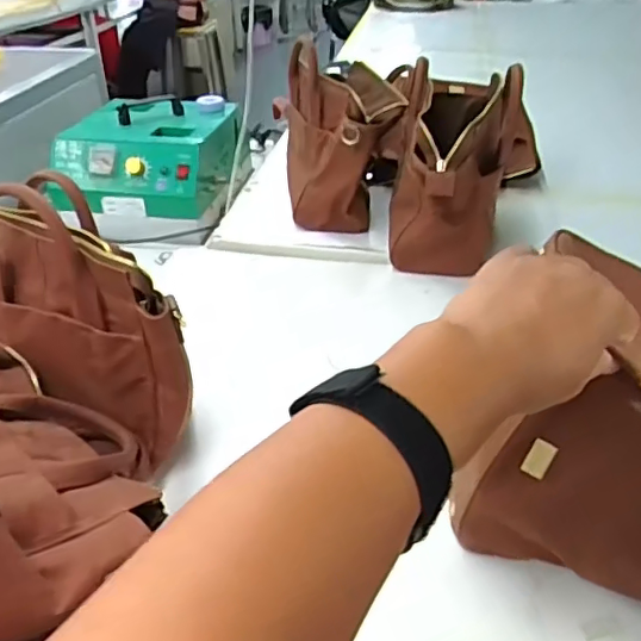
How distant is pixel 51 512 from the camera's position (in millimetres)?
428

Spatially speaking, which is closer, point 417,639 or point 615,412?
point 615,412

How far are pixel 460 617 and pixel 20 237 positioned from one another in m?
0.48

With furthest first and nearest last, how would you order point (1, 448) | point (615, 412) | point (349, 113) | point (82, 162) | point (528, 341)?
1. point (82, 162)
2. point (349, 113)
3. point (1, 448)
4. point (615, 412)
5. point (528, 341)

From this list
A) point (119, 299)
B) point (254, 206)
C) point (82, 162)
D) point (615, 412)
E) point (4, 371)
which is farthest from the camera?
point (82, 162)

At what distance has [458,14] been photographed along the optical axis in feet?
8.22

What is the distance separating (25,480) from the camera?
44.7 centimetres

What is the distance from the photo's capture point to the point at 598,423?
0.43 meters

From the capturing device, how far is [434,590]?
50.8cm

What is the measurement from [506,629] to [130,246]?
0.97 meters

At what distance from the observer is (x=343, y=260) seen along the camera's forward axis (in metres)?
0.93

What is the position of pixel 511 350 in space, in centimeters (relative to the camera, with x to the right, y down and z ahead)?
(9.2, 1.5, 31.9)

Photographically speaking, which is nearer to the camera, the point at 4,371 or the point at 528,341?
the point at 528,341

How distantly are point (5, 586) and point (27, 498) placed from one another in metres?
0.07

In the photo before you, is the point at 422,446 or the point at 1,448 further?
the point at 1,448

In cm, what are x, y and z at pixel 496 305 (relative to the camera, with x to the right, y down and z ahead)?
(9.1, -0.8, 34.5)

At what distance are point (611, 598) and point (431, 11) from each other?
99.08 inches

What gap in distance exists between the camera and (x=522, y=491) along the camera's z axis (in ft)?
1.57

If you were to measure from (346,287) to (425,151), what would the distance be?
0.775 feet

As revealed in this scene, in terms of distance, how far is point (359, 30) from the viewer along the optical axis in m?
2.70

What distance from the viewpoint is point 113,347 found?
557 mm

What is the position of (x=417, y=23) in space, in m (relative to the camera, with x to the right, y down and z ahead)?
(0.371, -1.135, 2.535)

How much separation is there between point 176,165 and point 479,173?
632 mm
